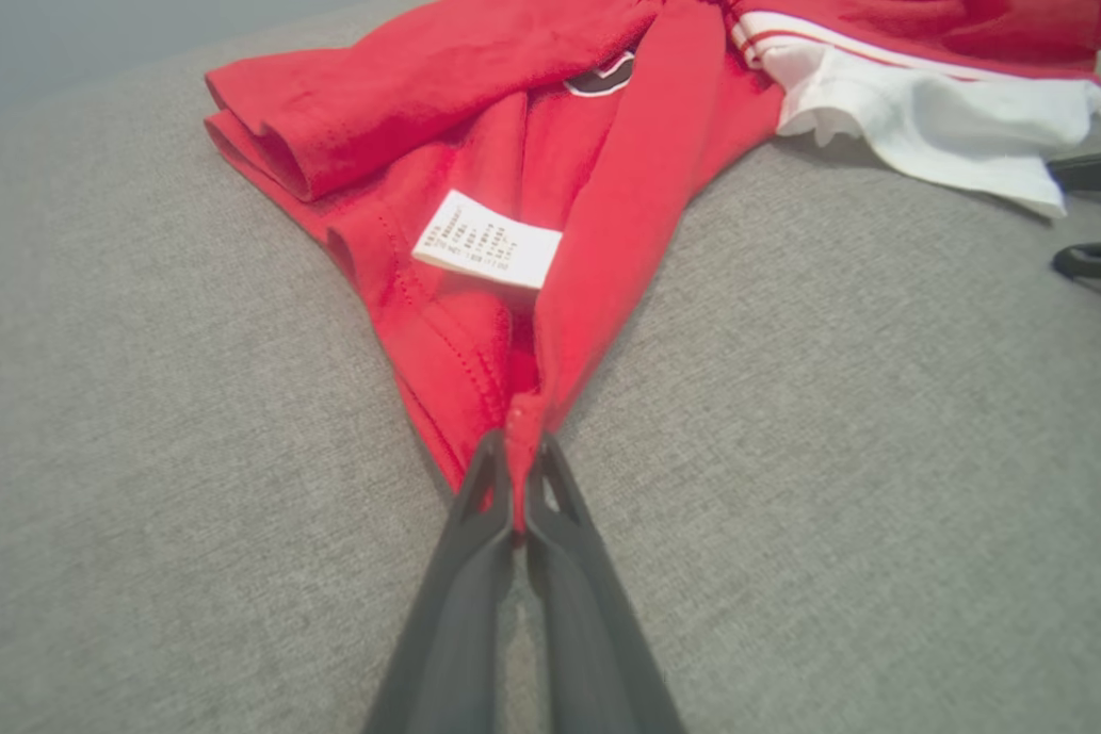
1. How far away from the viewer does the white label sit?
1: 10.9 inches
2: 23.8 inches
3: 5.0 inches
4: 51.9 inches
3: 5.0 inches
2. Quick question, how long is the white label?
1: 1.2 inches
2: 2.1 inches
1: 1.2 inches
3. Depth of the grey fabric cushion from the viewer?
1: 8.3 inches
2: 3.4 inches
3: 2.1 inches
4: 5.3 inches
4: 5.3 inches
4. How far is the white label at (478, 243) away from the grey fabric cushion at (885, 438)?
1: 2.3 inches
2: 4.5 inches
2: 4.5 inches
